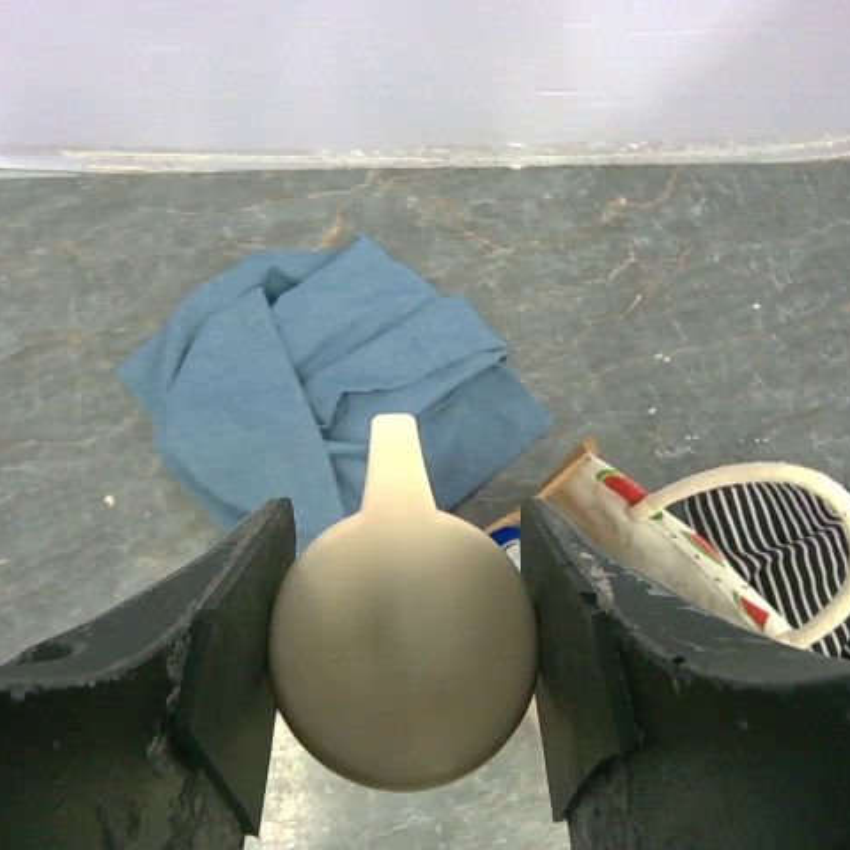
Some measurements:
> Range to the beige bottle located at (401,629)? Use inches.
4.6 in
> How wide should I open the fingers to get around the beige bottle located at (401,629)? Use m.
0.046 m
